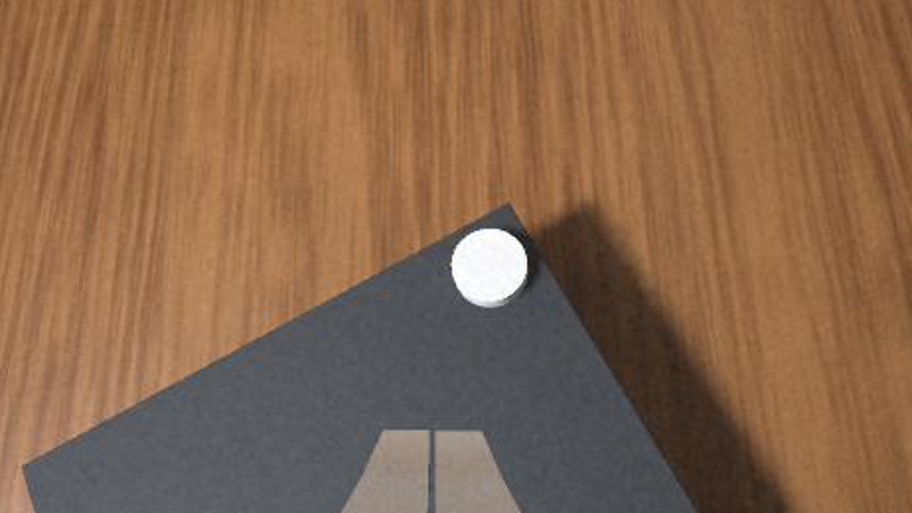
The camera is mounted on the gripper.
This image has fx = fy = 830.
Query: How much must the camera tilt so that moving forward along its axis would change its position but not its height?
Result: 71 degrees
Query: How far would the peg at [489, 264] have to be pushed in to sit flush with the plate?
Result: 0.9 centimetres
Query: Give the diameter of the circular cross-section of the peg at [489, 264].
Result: 2.7 centimetres
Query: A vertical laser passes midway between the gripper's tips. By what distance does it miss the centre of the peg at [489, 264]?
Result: 7.9 centimetres
